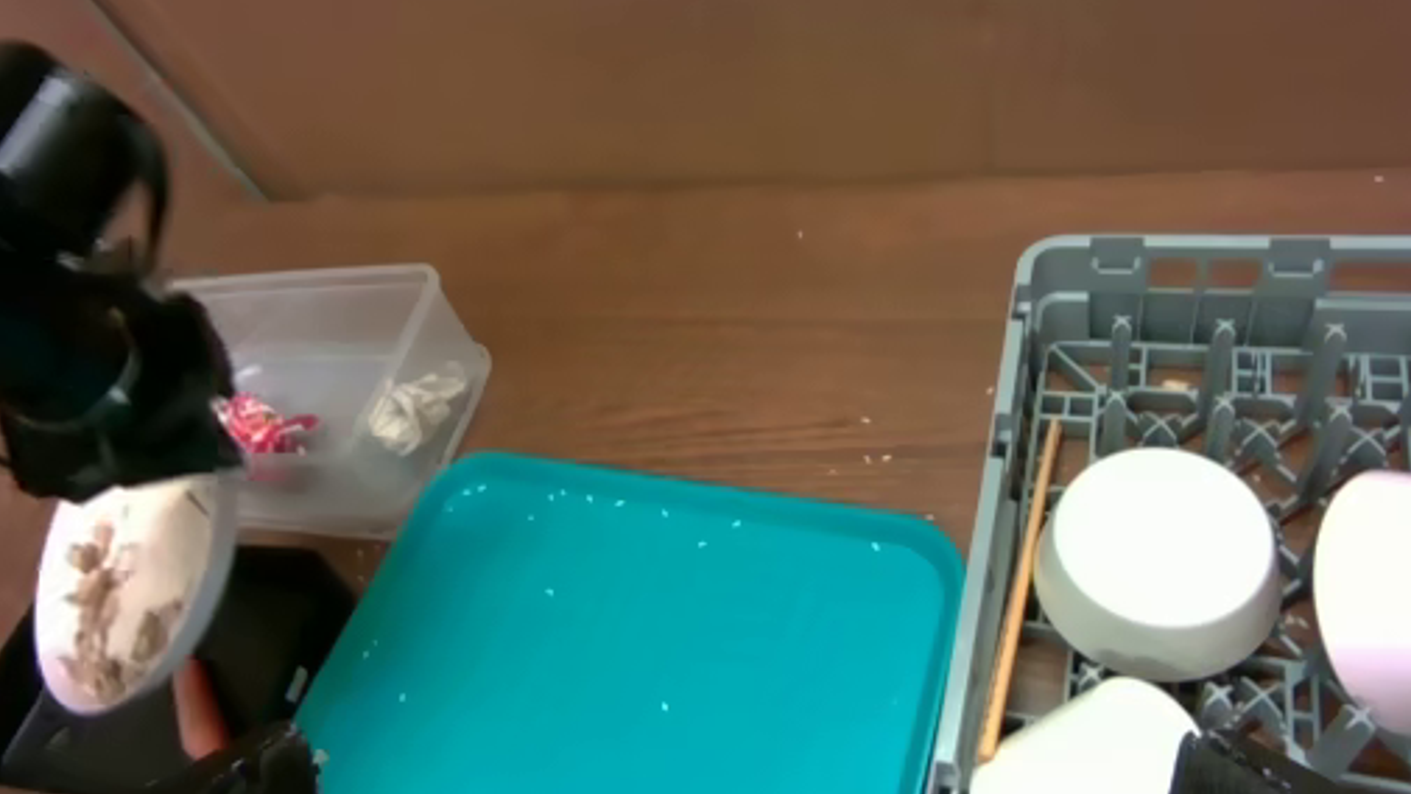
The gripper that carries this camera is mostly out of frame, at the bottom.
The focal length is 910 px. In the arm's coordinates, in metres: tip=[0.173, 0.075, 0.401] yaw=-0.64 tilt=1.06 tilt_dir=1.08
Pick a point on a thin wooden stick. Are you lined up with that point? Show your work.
Thin wooden stick: at (1021, 585)
Going straight down, the gripper lands: below the picture
Error right in the picture ≈ 0.052 m
Error up in the picture ≈ 0.187 m
Picture right, in the arm's axes = (cos(yaw), sin(yaw)) = (cos(-0.64), sin(-0.64)) = (0.802, -0.597)
Picture up, in the arm's axes = (-sin(yaw), cos(yaw)) = (0.597, 0.802)
Move = error right × picture right + error up × picture up = 0.052 × (0.802, -0.597) + 0.187 × (0.597, 0.802) = (0.153, 0.119) m
Target = tip + move = (0.173, 0.075) + (0.153, 0.119) = (0.326, 0.194) m
Length of the move = √(0.153² + 0.119²) = 0.194 m
Lined up (within 0.02 m)? 0.194 ≥ 0.02, so no
